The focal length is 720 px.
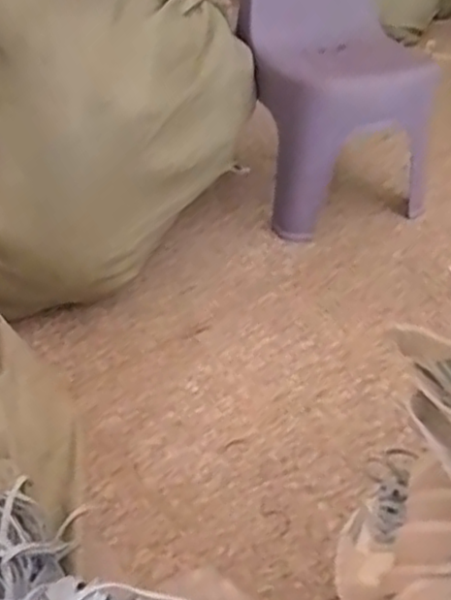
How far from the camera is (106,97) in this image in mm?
1007

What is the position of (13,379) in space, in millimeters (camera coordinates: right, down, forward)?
(-234, 88, 777)

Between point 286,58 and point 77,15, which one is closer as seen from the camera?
point 77,15

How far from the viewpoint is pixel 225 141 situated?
4.156ft

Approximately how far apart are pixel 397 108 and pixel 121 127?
1.973ft

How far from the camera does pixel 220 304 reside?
1.257 metres

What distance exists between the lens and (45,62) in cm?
94.4

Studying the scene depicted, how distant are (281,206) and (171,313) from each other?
34.4cm

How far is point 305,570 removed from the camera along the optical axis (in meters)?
0.917

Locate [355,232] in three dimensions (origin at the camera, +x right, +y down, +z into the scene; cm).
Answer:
(25.6, -13.5, 144.6)

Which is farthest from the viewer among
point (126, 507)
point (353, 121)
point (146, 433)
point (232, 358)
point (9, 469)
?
point (353, 121)

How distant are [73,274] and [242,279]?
327mm

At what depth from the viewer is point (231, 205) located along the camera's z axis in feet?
4.830

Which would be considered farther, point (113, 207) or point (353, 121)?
point (353, 121)

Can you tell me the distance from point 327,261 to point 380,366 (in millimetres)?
272

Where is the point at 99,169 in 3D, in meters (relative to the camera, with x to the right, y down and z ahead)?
(-0.188, -0.195, 1.054)

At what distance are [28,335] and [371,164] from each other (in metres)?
0.912

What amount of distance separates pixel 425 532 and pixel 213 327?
62.6 cm

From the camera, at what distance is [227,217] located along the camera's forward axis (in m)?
1.444

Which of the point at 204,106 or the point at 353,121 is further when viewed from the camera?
the point at 353,121

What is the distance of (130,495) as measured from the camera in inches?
38.27

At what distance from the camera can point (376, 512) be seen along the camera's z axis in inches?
30.74

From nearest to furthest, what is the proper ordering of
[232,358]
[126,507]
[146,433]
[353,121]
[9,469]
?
[9,469]
[126,507]
[146,433]
[232,358]
[353,121]
